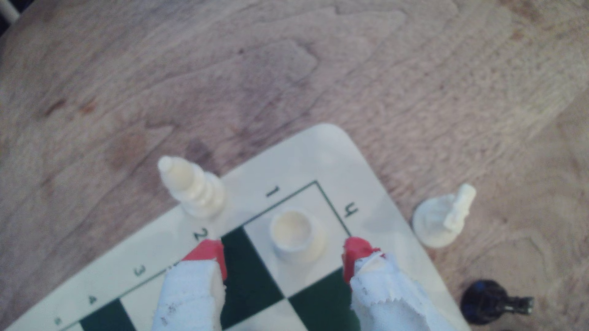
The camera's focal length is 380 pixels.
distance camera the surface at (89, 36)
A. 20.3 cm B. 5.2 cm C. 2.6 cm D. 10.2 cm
A
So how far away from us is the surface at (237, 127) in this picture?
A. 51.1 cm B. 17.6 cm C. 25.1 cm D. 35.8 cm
B
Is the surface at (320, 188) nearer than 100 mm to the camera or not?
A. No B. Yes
A
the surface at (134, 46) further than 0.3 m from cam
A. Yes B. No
B
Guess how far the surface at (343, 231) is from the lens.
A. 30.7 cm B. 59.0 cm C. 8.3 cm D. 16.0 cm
D
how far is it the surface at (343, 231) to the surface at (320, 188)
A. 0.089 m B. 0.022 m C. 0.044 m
B
